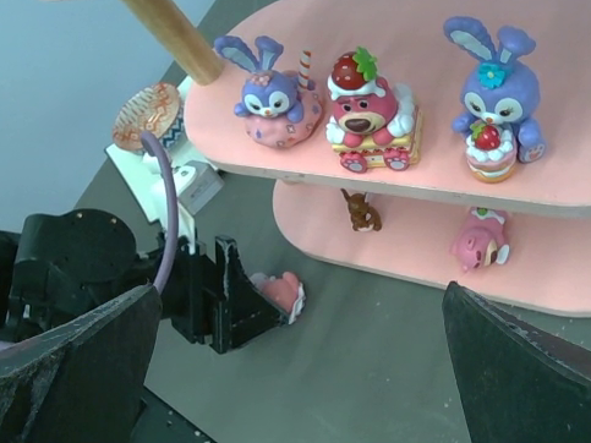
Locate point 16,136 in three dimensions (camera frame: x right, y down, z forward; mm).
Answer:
(-419, -128, 732)

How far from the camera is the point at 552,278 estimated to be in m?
0.371

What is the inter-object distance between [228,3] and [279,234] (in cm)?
51.3

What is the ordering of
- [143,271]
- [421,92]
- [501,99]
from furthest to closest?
[143,271] → [421,92] → [501,99]

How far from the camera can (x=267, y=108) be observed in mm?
300

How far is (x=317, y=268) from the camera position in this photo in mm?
510

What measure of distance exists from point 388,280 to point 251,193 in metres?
0.220

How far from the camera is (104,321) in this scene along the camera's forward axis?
0.111m

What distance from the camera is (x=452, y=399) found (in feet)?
1.281

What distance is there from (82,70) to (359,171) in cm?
65.4

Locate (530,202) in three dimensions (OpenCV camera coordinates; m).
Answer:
(0.122, -0.010, 0.244)

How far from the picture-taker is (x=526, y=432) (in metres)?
0.092

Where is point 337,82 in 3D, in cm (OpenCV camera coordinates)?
(2.2, -7.3, 25.2)

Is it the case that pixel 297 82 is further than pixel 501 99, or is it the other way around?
pixel 297 82

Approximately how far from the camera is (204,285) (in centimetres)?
40.2

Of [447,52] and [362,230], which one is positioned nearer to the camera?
[447,52]

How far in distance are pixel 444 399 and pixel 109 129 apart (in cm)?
70.0

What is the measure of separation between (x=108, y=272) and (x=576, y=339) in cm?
35.5

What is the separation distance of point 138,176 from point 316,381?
16.12 inches

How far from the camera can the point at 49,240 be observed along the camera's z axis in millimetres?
309

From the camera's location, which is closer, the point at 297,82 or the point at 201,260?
the point at 297,82

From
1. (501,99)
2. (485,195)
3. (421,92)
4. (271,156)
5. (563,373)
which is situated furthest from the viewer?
(271,156)

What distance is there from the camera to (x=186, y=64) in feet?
1.312
